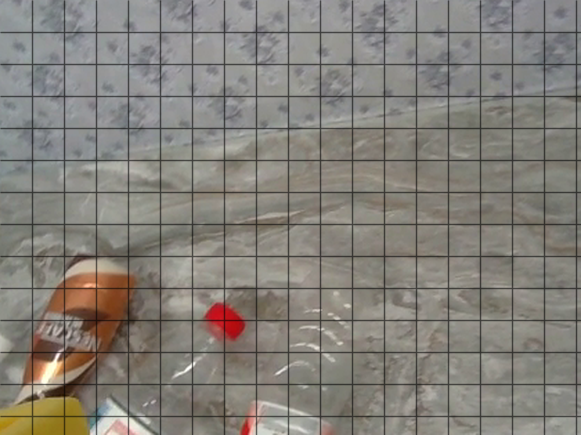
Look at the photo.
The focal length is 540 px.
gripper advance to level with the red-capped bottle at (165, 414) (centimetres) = 24.8
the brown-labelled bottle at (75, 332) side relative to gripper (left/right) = left
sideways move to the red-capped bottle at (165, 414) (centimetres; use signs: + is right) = -14.3
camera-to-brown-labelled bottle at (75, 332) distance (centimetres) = 42.5
